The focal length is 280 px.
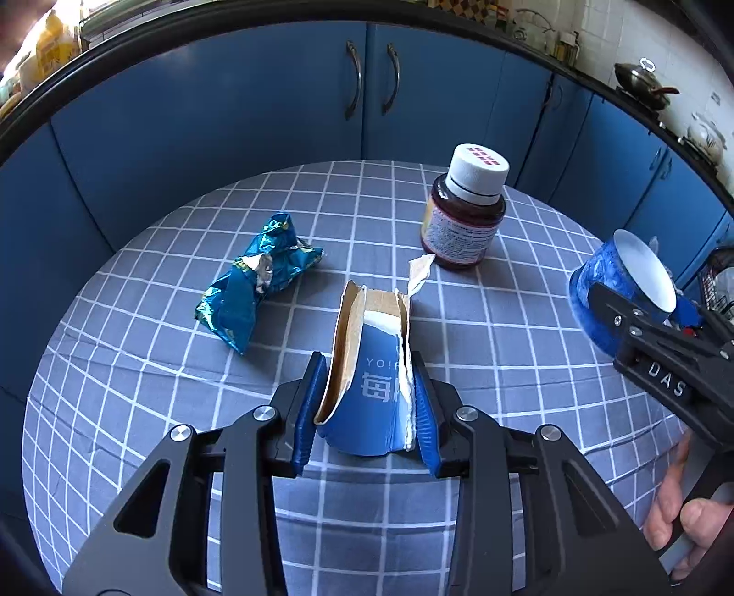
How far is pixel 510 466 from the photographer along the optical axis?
0.062m

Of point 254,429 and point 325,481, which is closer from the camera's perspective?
point 254,429

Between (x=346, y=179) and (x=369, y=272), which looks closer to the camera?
(x=369, y=272)

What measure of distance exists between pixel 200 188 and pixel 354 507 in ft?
1.081

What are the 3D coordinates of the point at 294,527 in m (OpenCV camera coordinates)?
(-0.030, 0.096, 0.085)

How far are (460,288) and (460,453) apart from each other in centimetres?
11.1

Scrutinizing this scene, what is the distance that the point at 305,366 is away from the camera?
12.9 cm

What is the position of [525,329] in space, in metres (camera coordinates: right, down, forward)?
(0.094, 0.020, 0.147)

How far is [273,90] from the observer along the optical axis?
9.47 inches

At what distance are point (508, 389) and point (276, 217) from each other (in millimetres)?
155

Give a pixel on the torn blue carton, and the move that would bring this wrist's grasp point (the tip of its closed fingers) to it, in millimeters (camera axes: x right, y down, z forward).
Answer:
(372, 390), offset (2, 0, -31)

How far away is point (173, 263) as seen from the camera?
0.530 ft

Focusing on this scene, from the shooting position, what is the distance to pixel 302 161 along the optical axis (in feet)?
1.110

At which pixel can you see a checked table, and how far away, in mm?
[138,413], 103 mm

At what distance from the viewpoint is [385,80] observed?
1.024 feet

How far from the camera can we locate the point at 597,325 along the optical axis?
0.455 ft

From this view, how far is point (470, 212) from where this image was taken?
0.442 ft

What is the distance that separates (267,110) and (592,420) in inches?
15.63
